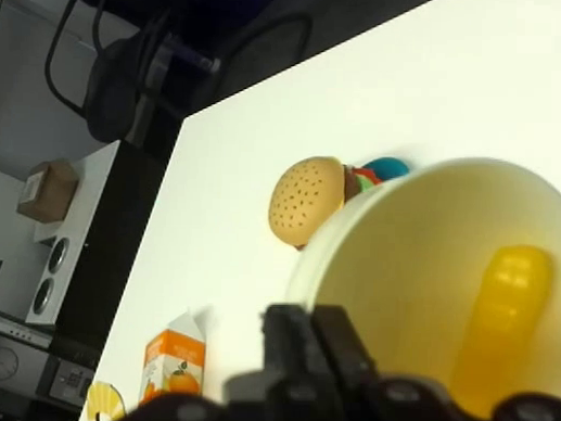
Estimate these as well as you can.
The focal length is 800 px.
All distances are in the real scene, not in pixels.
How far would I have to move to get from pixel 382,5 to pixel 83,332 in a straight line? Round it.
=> Approx. 1.3 meters
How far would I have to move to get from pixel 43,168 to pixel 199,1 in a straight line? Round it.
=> Approx. 0.9 meters
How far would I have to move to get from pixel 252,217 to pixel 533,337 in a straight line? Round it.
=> Approx. 0.5 meters
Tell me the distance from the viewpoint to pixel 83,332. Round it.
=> Approx. 2.3 meters
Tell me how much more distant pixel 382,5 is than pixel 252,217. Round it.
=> Approx. 1.5 meters
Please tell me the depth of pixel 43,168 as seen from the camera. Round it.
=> Approx. 2.6 meters
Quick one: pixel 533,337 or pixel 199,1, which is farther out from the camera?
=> Pixel 199,1
